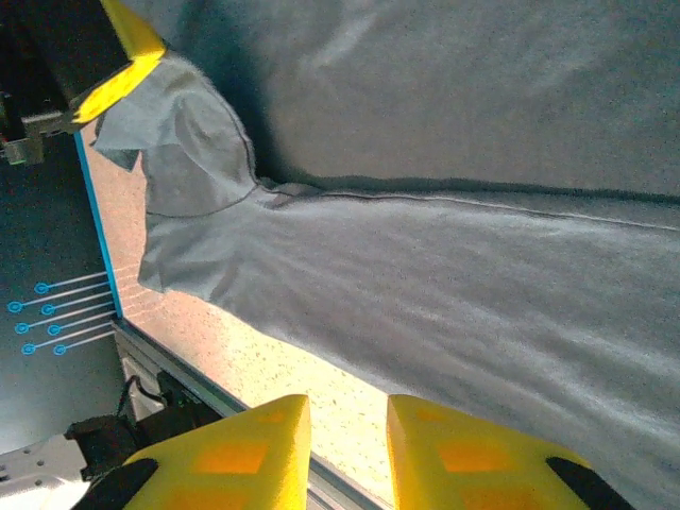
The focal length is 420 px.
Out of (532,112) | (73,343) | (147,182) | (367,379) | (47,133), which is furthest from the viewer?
(73,343)

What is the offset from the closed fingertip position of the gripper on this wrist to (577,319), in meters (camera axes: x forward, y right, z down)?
(0.077, 0.095, -0.010)

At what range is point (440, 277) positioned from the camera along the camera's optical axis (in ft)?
0.695

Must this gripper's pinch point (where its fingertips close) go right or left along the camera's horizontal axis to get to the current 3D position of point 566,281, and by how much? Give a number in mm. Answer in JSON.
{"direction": "right", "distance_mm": 90}

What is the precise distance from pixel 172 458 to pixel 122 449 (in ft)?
1.508

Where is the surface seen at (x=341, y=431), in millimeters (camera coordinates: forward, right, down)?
(311, 0, 130)

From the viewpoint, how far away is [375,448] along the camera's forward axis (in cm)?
28.6

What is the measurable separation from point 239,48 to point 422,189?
171 millimetres

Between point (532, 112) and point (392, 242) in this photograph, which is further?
point (392, 242)

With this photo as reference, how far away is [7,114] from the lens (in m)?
0.182

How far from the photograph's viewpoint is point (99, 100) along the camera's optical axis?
214 mm

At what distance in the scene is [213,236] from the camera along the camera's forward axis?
362 mm

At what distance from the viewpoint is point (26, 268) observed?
2.087 ft

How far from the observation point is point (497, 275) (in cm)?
19.0

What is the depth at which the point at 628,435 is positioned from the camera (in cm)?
16.6

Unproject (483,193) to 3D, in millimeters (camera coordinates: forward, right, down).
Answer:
(184, 63, -29)

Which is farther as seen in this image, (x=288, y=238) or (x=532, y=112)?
(x=288, y=238)

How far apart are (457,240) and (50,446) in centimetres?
44.4

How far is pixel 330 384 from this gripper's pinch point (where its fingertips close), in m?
0.220

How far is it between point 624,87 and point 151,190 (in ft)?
1.344

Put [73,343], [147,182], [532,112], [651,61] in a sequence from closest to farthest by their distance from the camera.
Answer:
[651,61], [532,112], [147,182], [73,343]

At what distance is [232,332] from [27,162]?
0.742 ft

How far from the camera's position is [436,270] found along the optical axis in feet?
0.698

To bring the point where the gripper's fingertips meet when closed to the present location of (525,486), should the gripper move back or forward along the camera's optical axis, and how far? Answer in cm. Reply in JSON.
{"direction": "back", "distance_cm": 3.6}

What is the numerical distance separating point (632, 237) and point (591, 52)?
67 millimetres

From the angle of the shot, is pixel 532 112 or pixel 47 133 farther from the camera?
pixel 47 133

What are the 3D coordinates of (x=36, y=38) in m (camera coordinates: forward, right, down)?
(0.184, -0.136, -0.098)
